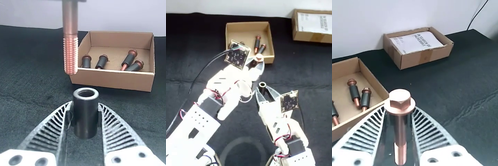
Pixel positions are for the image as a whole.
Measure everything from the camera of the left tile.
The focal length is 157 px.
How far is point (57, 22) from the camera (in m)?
0.52
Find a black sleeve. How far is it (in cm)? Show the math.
Location: (85, 115)
Opposite edges: (84, 139), (86, 87)
Apparent span = √((86 - 84)² + (139 - 87)²) = 52 px
Actual span ≈ 4.0 cm
Depth = focal length · actual span / apparent span = 157 · 4.0 / 52 = 12.1 cm
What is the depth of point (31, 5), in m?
0.51
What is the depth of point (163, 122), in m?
0.24
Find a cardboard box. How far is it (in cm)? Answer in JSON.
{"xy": [114, 78], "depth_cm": 27.7}
